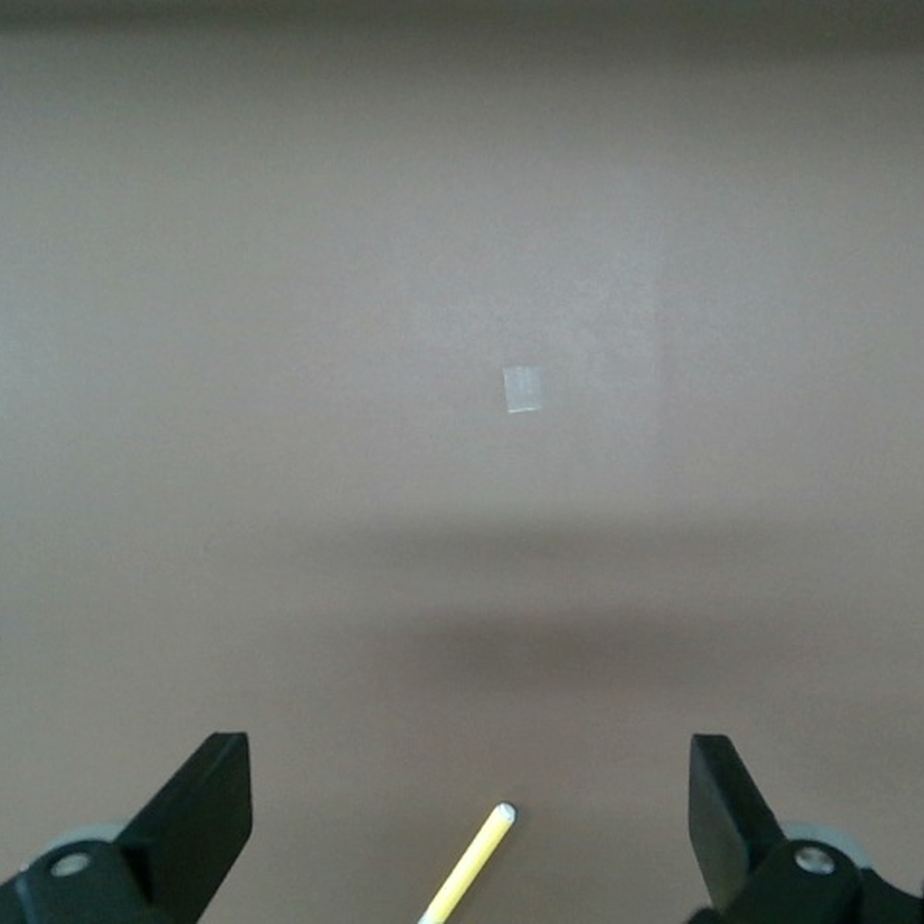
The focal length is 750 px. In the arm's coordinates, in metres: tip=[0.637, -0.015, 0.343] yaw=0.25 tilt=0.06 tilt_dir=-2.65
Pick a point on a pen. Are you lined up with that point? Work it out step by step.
Pen: pixel (468, 871)
Spot straight below the gripper: (536, 507)
Offset right in the picture ≈ -0.052 m
Offset up in the picture ≈ -0.256 m
Picture right, in the arm's axes = (cos(yaw), sin(yaw)) = (cos(0.25), sin(0.25)) = (0.969, 0.247)
Picture up, in the arm's axes = (-sin(yaw), cos(yaw)) = (-0.247, 0.969)
Move = offset right · picture right + offset up · picture up = -0.052 · (0.969, 0.247) + (-0.256) · (-0.247, 0.969) = (0.013, -0.261) m
New position = tip + move = (0.637, -0.015) + (0.013, -0.261) = (0.650, -0.276) m
Length of the move = √(0.013² + (-0.261)²) = 0.261 m
Lined up (within 0.02 m)? 0.261 ≥ 0.02, so no
